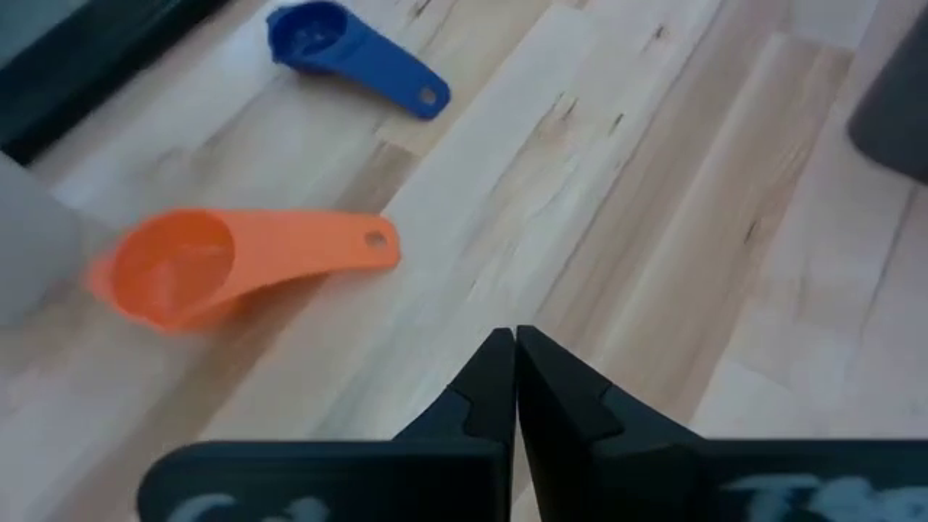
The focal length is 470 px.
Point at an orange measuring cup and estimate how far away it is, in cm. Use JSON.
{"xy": [200, 254], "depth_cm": 23.4}
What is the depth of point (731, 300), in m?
0.206
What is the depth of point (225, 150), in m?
0.284
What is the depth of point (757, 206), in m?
0.225
